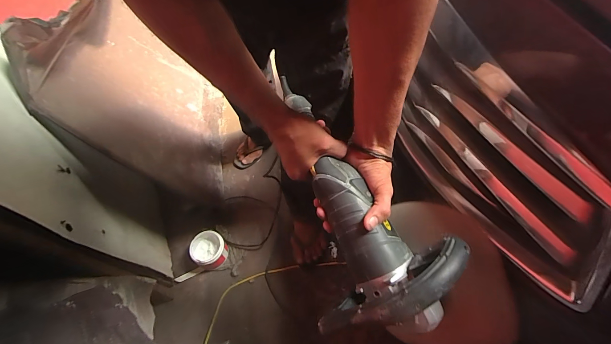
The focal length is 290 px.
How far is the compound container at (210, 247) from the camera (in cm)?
94.2
